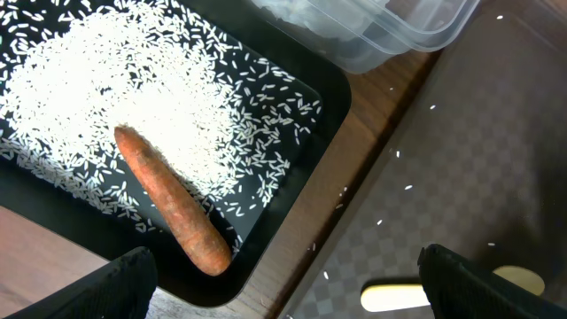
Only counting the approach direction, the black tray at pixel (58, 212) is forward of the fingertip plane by 9.0 cm.
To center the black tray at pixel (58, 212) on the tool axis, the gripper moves 15.7 cm to the left and 4.7 cm down.
